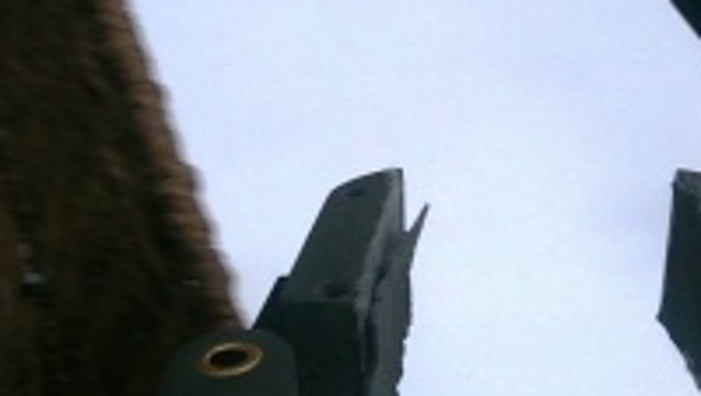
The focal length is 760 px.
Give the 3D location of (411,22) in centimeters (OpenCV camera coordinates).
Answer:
(3.7, -10.5, 45.3)

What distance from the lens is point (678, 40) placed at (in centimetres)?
61.5

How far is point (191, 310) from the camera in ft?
0.496

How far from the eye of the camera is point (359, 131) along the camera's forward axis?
37.6cm

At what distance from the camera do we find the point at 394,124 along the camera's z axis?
1.283 ft

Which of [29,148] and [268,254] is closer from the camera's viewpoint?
[29,148]

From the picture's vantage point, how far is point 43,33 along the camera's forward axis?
0.220 metres

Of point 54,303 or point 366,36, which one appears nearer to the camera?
point 54,303

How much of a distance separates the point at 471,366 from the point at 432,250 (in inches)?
2.26

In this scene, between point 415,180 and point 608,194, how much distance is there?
0.449 feet

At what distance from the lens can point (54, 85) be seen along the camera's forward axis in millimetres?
217

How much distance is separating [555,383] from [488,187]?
0.358 feet

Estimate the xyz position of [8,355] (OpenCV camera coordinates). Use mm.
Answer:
(-98, 46, 240)

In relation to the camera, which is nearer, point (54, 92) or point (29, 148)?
point (54, 92)

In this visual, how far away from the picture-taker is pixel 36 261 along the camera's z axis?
0.837 feet

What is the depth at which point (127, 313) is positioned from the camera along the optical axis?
0.182 m

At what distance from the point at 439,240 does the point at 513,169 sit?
0.268 feet

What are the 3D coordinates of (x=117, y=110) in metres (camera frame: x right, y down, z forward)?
(-0.049, -0.019, 0.174)

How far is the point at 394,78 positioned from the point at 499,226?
10.0cm

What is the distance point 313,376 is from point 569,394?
28.4 cm

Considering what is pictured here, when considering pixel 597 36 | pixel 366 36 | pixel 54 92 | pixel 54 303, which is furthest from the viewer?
pixel 597 36

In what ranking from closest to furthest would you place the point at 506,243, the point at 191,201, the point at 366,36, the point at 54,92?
the point at 191,201
the point at 54,92
the point at 506,243
the point at 366,36

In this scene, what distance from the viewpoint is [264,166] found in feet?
1.103
